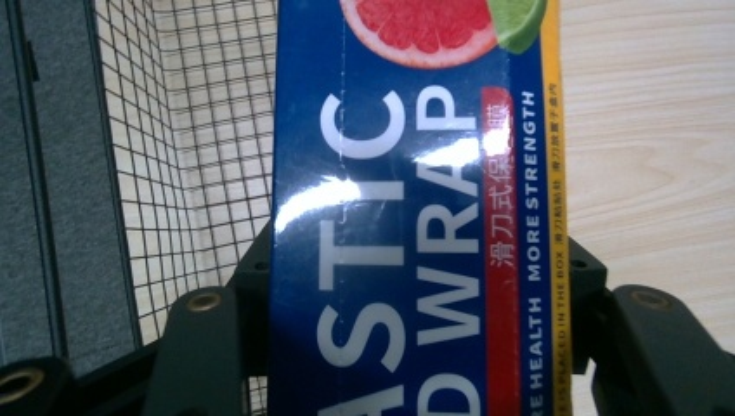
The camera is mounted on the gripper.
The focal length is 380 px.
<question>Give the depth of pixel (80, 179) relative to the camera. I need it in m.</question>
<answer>0.885</answer>
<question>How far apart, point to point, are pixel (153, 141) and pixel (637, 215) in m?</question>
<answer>0.326</answer>
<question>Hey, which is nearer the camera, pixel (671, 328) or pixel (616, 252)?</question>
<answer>pixel (671, 328)</answer>
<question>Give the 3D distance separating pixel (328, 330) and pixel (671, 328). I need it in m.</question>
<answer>0.058</answer>
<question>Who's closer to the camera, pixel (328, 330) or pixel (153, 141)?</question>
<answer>pixel (328, 330)</answer>
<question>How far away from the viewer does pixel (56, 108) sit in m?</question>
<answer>0.900</answer>
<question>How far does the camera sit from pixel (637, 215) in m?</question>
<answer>0.259</answer>
